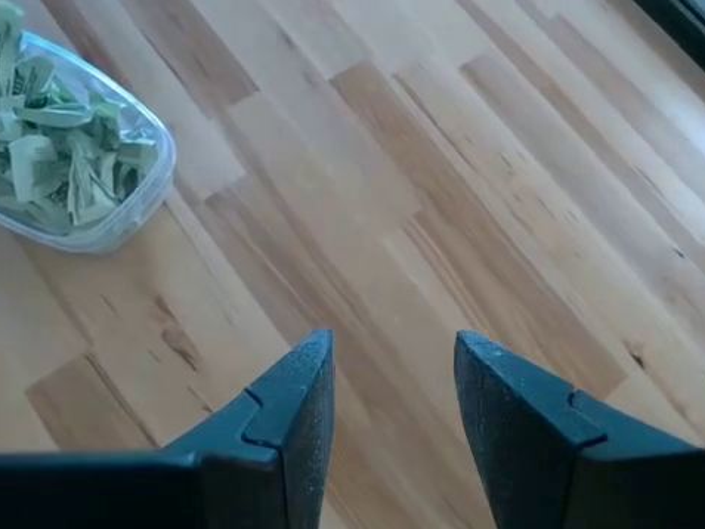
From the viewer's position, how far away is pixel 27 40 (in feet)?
0.891

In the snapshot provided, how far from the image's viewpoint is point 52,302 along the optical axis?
28.0 centimetres

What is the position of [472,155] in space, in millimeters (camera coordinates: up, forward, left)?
(78, 345, -86)

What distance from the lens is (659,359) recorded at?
31.8 cm

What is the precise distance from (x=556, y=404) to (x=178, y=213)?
0.917 ft

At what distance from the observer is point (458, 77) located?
1.193 ft

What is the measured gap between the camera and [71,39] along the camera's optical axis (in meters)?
0.333

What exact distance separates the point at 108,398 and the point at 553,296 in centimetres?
28.2

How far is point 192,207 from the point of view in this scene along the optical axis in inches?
12.13

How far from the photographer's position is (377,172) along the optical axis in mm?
332

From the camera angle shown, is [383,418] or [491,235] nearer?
[383,418]

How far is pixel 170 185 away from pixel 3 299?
0.115 metres

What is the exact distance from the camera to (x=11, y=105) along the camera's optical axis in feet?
0.879

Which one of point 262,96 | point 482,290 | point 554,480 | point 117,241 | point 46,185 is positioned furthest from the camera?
point 262,96

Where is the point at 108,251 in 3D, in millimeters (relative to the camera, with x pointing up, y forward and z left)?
(8, 293, 149)

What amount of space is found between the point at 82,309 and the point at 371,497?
20.0 cm

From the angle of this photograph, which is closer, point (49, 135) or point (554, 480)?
point (554, 480)
